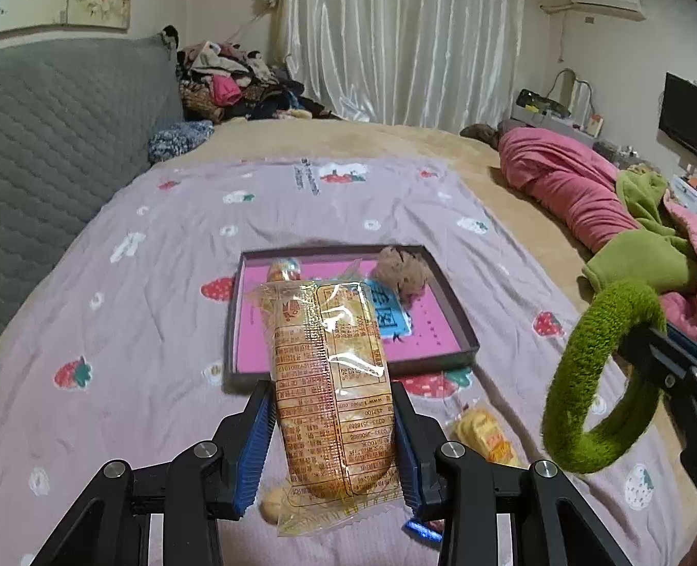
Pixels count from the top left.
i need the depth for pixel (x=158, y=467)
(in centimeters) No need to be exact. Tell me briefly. It's 6 cm away.
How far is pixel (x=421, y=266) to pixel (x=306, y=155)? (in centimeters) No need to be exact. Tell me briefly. approx 70 cm
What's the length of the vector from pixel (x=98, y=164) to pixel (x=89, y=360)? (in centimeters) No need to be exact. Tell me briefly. It's about 71 cm.
